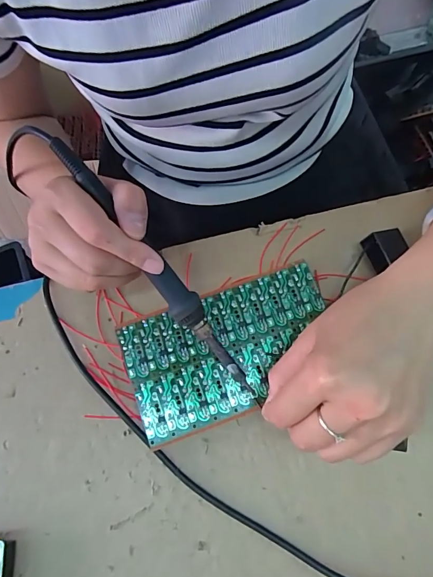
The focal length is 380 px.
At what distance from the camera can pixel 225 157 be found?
0.372 meters

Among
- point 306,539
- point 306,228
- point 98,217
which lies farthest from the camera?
point 306,228

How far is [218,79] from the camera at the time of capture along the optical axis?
0.264 meters

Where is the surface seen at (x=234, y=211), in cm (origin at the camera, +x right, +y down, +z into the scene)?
(3.2, -13.9, 68.6)

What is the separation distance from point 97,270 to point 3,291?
0.429 ft

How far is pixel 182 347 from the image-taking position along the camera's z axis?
0.286m

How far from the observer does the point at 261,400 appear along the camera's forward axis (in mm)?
273

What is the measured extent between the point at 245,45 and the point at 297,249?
0.505 ft

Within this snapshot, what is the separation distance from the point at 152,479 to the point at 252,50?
0.982 ft

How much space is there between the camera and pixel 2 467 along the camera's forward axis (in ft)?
0.886

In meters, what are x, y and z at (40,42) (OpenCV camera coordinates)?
(-0.120, -0.167, 0.259)

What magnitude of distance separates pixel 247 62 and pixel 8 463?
1.077 ft

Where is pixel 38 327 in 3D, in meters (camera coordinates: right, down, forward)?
(-0.145, 0.032, 0.304)

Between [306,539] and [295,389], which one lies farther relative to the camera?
[306,539]

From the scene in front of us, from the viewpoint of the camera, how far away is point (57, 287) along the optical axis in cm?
31.2

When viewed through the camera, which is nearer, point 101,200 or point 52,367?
point 101,200

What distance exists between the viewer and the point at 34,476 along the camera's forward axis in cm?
26.8

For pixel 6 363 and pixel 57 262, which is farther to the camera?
pixel 6 363

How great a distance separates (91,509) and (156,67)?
308 millimetres

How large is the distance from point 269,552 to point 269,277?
0.194m

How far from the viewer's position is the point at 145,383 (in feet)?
0.909

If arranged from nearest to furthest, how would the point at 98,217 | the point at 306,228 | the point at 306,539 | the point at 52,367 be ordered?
the point at 98,217
the point at 306,539
the point at 52,367
the point at 306,228

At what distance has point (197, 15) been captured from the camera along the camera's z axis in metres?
0.226
